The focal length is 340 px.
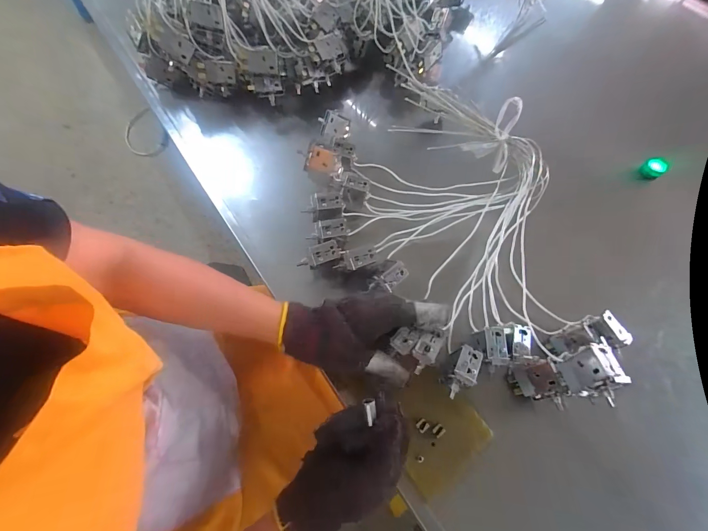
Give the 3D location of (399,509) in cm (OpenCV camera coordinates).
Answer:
(13.7, 73.7, 102.5)

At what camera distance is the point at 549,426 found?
0.399 meters

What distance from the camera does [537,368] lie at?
37.1 cm

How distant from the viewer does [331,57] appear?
530mm

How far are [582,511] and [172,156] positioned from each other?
73.10 inches

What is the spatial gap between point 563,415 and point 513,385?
0.242 feet

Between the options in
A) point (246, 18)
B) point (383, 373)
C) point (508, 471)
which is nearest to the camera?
point (383, 373)

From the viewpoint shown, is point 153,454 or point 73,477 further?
point 153,454

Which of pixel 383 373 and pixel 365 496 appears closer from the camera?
pixel 365 496

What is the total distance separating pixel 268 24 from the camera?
577 mm

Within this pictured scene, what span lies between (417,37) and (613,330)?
54.9 centimetres

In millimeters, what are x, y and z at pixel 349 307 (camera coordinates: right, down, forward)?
(-5, 42, 346)

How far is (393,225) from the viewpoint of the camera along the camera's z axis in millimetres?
489

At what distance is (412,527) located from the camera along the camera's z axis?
1.057m

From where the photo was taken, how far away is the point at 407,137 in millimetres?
621

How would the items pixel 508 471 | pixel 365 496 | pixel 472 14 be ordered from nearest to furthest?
pixel 365 496 → pixel 508 471 → pixel 472 14

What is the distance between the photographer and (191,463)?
0.338 meters

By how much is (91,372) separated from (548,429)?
44.8 cm

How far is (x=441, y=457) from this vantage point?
1.189 ft

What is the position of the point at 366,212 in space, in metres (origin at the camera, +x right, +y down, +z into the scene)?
(0.019, -0.078, 0.499)

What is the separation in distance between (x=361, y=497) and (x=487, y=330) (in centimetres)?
20.5

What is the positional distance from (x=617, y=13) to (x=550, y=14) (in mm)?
230

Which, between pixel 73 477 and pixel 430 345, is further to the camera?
pixel 430 345
